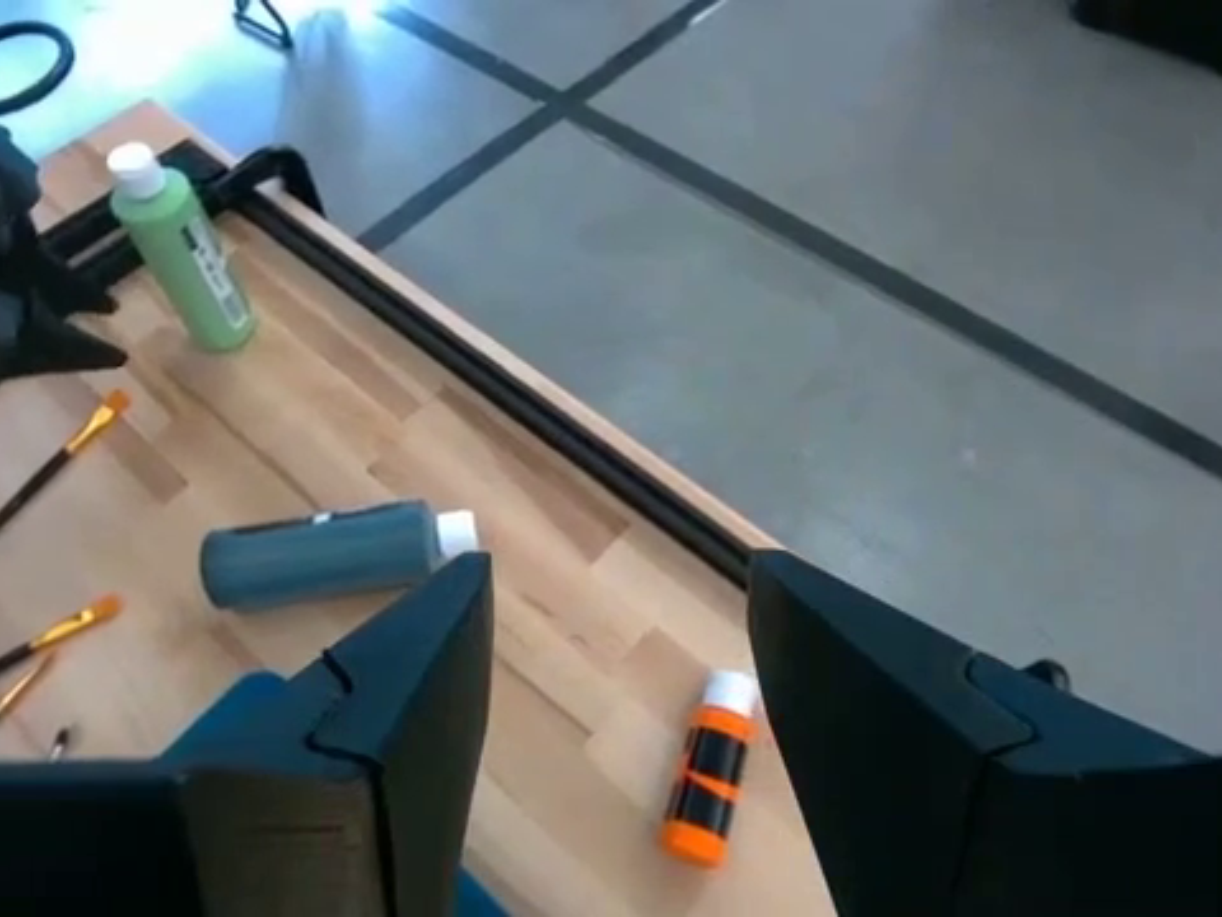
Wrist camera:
Query: How far should the jaws open to grab the green bottle located at <161, 215>? Tell me briefly.
Result: Looks like 4.9cm.
Query: How far should the jaws open to grab the grey-blue bottle located at <370, 548>? Tell me briefly.
Result: Looks like 4.7cm.
Query: How far into the scene is the orange bottle located at <703, 801>, counting from the camera? Tell me briefly.
Result: Depth: 42.6cm.
